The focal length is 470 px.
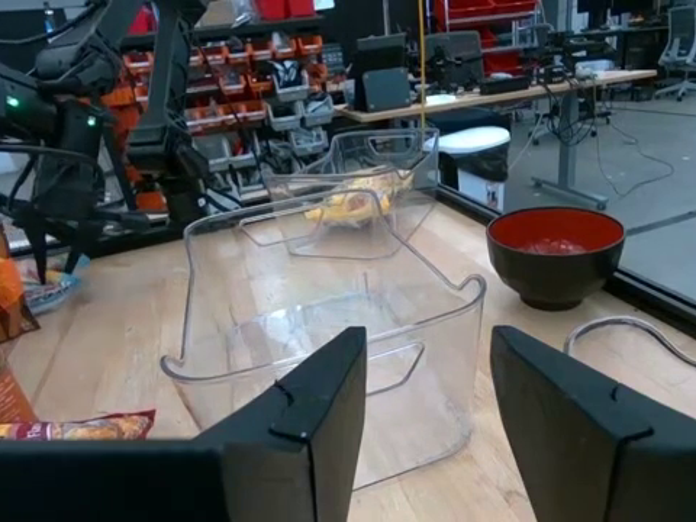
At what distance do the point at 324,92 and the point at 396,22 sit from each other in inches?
110.04

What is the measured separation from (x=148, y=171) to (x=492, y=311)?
1.682 ft

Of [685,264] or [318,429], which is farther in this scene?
[685,264]

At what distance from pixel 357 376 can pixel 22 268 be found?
2.268 feet

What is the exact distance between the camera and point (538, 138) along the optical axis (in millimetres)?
3941

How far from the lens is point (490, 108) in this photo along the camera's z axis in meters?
2.46

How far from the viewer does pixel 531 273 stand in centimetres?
37.1

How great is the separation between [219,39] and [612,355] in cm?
215.5

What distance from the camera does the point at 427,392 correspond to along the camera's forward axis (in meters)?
0.26

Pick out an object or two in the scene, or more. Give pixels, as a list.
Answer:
- clear bin (409, 380)

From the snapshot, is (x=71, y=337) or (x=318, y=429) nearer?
(x=318, y=429)

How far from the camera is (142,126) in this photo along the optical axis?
666mm

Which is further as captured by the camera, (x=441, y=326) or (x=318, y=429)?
(x=441, y=326)

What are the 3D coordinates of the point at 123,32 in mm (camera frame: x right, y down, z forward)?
(-281, -288, 611)

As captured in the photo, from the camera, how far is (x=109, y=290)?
58.7 cm

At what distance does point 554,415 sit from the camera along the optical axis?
0.07 m

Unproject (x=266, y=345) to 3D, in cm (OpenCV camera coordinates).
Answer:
(-7.2, 7.5, 42.3)

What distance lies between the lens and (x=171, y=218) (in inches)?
28.06
